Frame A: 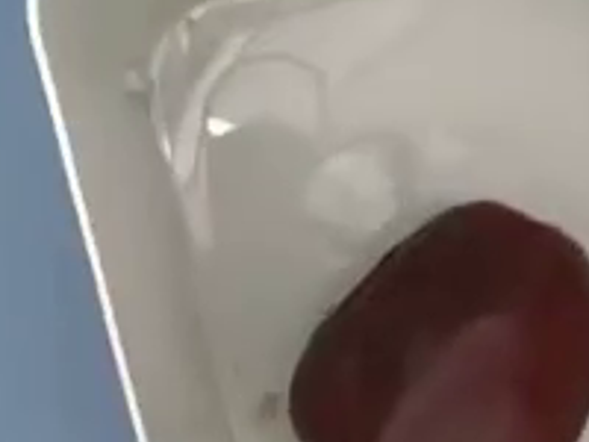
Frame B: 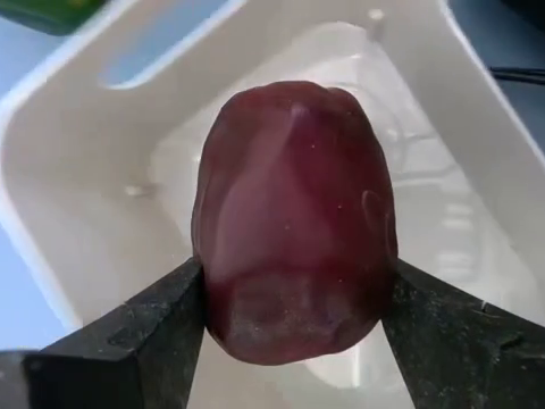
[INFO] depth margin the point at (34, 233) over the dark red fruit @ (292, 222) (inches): 1.0
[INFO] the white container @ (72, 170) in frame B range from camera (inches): 5.3
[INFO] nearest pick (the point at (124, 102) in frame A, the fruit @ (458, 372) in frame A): fruit @ (458, 372) in frame A
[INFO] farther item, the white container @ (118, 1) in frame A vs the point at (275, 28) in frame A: point at (275, 28) in frame A
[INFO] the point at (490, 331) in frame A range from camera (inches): 7.4
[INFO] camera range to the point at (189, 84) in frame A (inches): 9.6
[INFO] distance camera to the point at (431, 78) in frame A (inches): 9.6
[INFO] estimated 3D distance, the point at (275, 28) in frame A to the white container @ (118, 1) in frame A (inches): 2.0
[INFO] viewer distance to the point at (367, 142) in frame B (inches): 3.7
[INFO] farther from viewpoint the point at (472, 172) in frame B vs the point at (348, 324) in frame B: point at (472, 172) in frame B
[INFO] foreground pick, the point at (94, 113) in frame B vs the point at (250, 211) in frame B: point at (250, 211) in frame B
